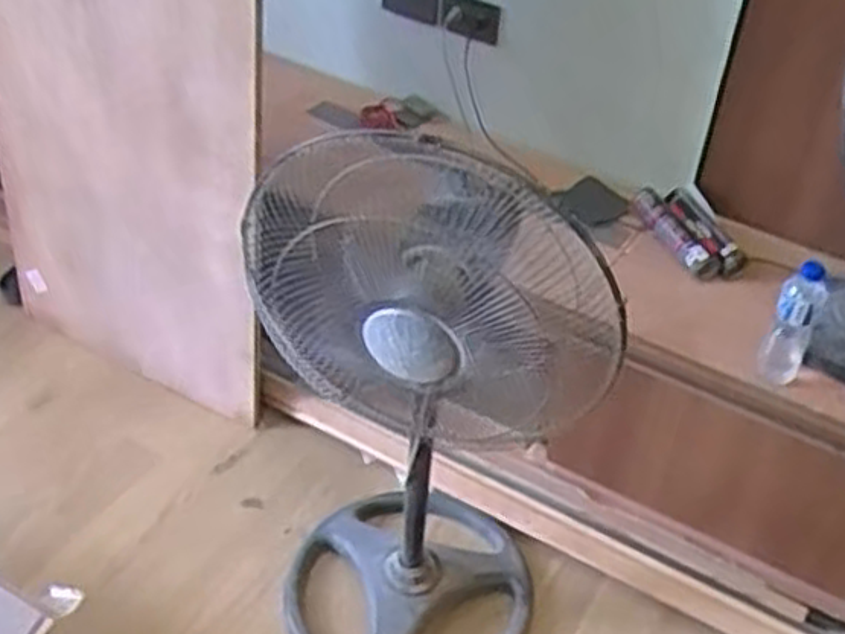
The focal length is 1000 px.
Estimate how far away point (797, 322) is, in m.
1.442
